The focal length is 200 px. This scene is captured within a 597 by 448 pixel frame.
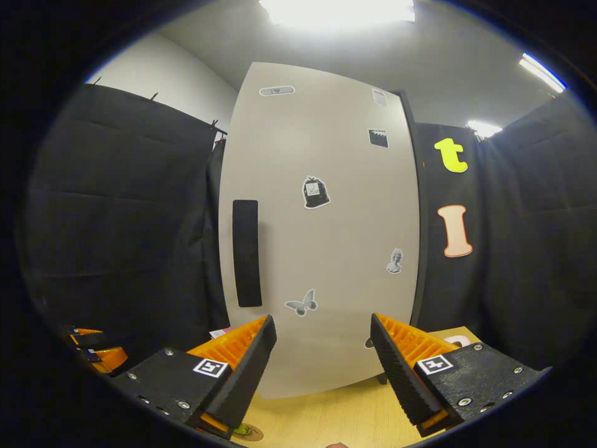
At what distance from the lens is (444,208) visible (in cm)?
75.0

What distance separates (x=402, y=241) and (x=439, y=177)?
2.551 ft

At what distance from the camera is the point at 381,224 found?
0.290 metres

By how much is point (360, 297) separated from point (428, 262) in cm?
65.9

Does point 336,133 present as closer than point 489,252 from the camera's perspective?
Yes

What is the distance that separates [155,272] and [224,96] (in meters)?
2.229

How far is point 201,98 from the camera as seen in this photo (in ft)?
4.911

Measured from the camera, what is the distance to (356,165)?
28.3 centimetres

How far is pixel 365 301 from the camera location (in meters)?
0.282

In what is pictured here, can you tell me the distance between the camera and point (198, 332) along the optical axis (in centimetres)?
85.9

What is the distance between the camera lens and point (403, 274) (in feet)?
0.977

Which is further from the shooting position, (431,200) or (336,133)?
(431,200)

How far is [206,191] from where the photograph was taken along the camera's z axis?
1028 millimetres

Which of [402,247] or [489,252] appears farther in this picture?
[489,252]

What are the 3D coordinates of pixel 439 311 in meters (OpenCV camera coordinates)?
(0.632, 0.455, 0.657)

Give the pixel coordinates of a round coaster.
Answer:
(249,431)

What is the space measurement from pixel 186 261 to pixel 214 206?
35.2cm

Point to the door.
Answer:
(319, 237)

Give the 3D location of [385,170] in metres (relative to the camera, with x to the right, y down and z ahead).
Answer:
(0.140, -0.100, 0.294)
